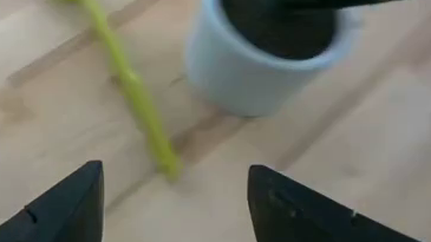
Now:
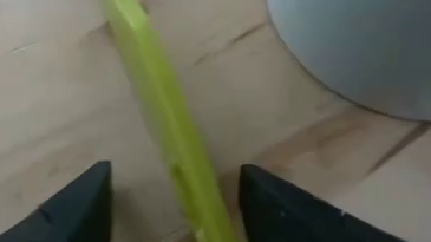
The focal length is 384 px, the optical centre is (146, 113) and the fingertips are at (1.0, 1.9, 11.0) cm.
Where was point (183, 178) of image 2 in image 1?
[156, 143]
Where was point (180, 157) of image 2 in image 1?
[153, 132]
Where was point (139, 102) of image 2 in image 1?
[132, 112]
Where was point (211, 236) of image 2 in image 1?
[168, 161]
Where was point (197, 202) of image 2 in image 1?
[162, 152]
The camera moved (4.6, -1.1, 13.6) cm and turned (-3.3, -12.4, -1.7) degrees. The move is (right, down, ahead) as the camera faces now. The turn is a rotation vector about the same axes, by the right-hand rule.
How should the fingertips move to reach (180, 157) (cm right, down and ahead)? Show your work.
Same point in image 1: (153, 132)
Lens distortion: small
With the camera's turn undone = (153, 132) rotated by (3.3, 12.4, 1.7) degrees = (237, 111)
Shift in x = 237 - 180 = 57 px
Pixels from centre = 237 - 146 = 91 px
Depth = (focal length * move right - pixels from centre * move ahead) / shift = (384 * 4.6 - 91 * 13.6) / 57 = (1766.4 - 1237.6) / 57 = 528.8 / 57 = 9.3 cm
Right of the camera = (x - centre x) * depth / focal length = (180 - 146) * 9.3 / 384 = 0.8 cm
Down from the camera = (y - centre y) * depth / focal length = (157 - 113) * 9.3 / 384 = 1.1 cm
Offset = (right, down, depth) - fingertips = (0.8, 1.1, 9.3) - (1.0, 1.9, 11.0) = (-0.2, -0.8, -1.7) cm
Between the fingers? maybe
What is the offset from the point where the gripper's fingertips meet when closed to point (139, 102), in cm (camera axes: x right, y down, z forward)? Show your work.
Same point in image 1: (132, 112)
Lens distortion: small
With the camera's turn undone = (132, 112) rotated by (3.3, 12.4, 1.7) degrees = (216, 90)
Shift in x = 216 - 139 = 77 px
Pixels from centre = 216 - 146 = 70 px
Depth = (focal length * move right - pixels from centre * move ahead) / shift = (384 * 4.6 - 70 * 13.6) / 77 = (1766.4 - 952) / 77 = 814.4 / 77 = 10.6 cm
Right of the camera = (x - centre x) * depth / focal length = (139 - 146) * 10.6 / 384 = -0.2 cm
Down from the camera = (y - centre y) * depth / focal length = (102 - 113) * 10.6 / 384 = -0.3 cm
Offset = (right, down, depth) - fingertips = (-0.2, -0.3, 10.6) - (1.0, 1.9, 11.0) = (-1.2, -2.2, -0.4) cm
Between the fingers? no
